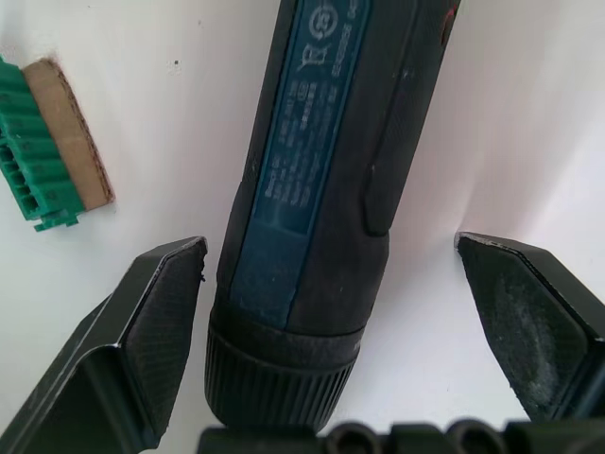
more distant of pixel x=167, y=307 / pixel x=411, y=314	Pixel x=411, y=314
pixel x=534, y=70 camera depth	0.086 metres
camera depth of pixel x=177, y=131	0.105 metres
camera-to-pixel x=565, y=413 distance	0.064 metres
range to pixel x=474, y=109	0.088 metres
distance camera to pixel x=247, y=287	0.077 metres
